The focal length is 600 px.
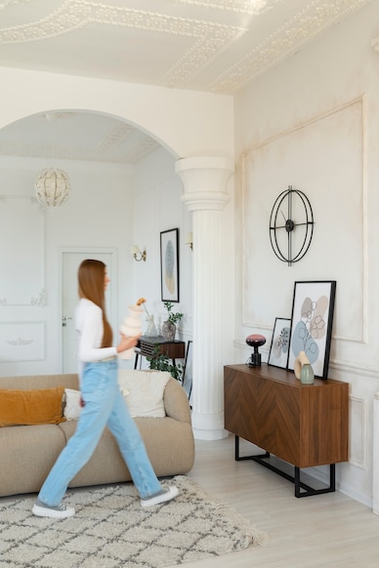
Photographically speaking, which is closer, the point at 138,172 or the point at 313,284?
the point at 313,284

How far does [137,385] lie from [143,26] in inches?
102

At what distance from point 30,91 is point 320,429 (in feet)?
11.8

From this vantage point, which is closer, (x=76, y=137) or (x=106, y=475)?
(x=106, y=475)

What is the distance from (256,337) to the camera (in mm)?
4831

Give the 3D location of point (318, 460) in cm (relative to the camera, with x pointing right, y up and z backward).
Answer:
(85, -116, -393)

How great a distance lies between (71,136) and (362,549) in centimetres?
595

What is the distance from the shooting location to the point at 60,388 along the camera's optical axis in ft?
14.4

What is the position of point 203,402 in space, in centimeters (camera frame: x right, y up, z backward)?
(13, -112, -563)

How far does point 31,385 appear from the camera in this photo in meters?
4.50

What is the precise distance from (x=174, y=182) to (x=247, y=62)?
2626 mm

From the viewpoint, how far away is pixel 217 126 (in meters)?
5.77

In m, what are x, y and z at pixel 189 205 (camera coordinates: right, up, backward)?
(0.00, 0.75, -5.72)

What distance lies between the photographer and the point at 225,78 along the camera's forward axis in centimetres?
535

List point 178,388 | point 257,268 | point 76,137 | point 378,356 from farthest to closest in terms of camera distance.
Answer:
point 76,137 → point 257,268 → point 178,388 → point 378,356

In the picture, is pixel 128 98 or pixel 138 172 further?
pixel 138 172

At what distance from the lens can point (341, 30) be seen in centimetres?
423

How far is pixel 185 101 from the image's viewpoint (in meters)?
5.63

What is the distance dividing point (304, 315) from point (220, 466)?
1.37m

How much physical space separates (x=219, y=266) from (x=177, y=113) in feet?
4.88

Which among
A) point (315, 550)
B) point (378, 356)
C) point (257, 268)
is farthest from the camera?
point (257, 268)

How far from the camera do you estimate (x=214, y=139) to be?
5.76 metres

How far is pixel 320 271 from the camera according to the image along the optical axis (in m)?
4.43
